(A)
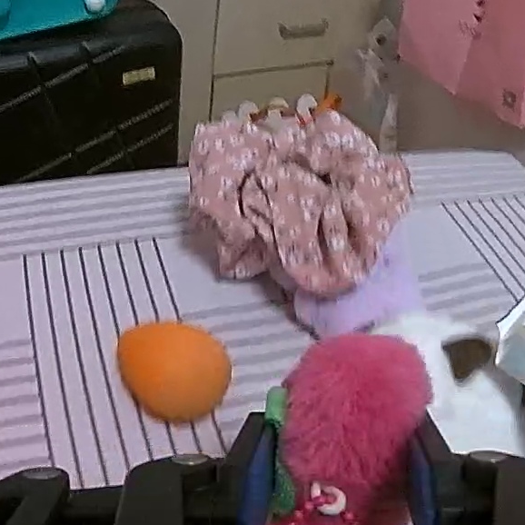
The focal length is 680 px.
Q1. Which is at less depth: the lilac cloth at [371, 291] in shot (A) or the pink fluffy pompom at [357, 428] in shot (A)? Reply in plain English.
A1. It's the pink fluffy pompom.

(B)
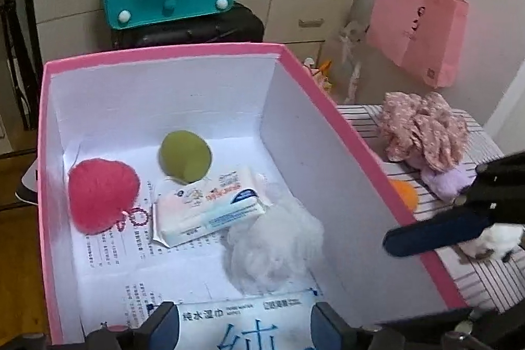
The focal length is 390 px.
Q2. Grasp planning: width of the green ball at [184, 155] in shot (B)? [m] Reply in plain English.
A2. My estimate is 0.048 m.

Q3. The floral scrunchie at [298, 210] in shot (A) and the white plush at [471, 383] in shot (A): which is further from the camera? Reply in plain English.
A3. I'd go with the floral scrunchie.

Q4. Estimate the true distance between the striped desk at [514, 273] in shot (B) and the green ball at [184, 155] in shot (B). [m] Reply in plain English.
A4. Looks like 0.367 m.

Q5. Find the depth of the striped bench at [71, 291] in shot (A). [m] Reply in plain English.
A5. 0.316 m.

